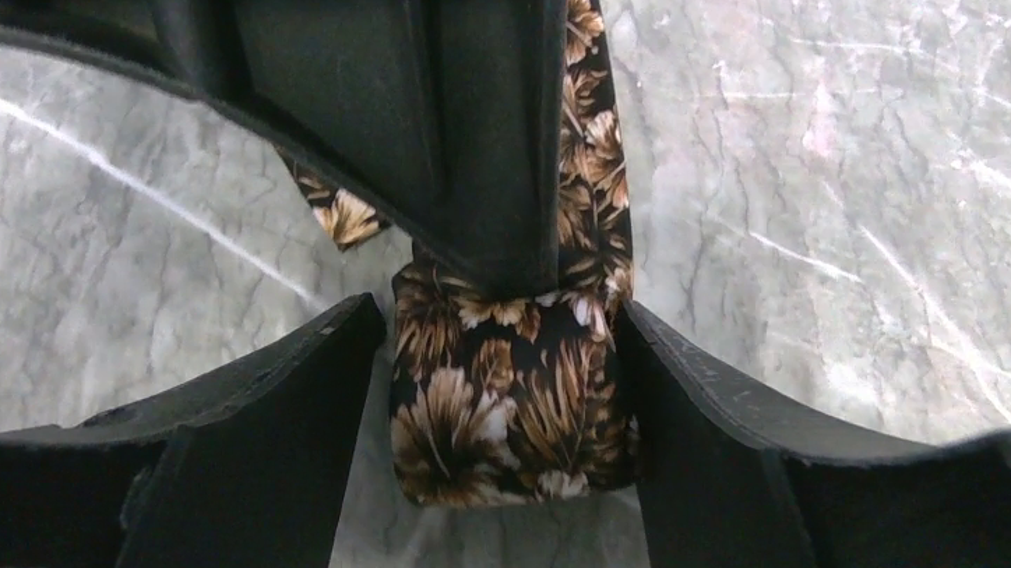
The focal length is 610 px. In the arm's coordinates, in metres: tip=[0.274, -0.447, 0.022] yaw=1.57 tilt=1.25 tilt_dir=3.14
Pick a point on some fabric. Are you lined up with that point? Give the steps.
Fabric: pixel (514, 424)
Where the gripper would land, going straight down: (494, 311)
Error right in the picture ≈ 0.006 m
Error up in the picture ≈ -0.028 m
Picture right, in the arm's axes = (cos(yaw), sin(yaw)) = (cos(1.57), sin(1.57)) = (0.001, 1.000)
Picture up, in the arm's axes = (-sin(yaw), cos(yaw)) = (-1.000, 0.001)
Move = error right × picture right + error up × picture up = 0.006 × (0.001, 1.000) + (-0.028) × (-1.000, 0.001) = (0.028, 0.006) m
Target = tip + move = (0.274, -0.447) + (0.028, 0.006) = (0.302, -0.441) m
Distance to move = √(0.028² + 0.006²) = 0.029 m
Lined up (within 0.02 m)? 0.029 ≥ 0.02, so no
